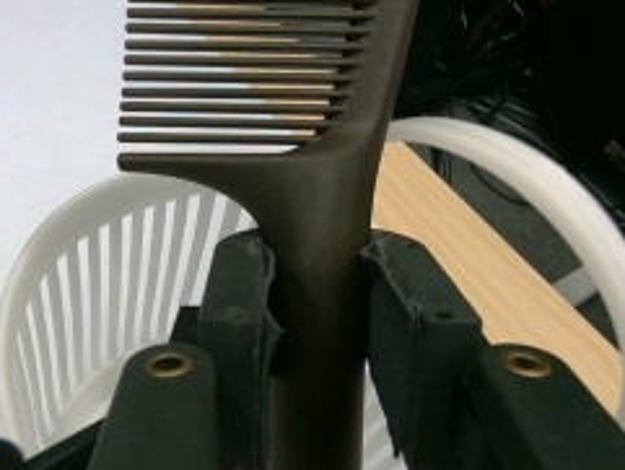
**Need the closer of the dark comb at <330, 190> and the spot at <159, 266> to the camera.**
The dark comb at <330, 190>.

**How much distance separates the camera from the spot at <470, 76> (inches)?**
63.6 inches.

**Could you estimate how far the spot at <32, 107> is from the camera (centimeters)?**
27.6 centimeters.

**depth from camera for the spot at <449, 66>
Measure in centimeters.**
161.0 centimeters.

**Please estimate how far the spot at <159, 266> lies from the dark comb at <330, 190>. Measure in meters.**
0.102 meters.

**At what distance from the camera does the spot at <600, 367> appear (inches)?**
12.5 inches.

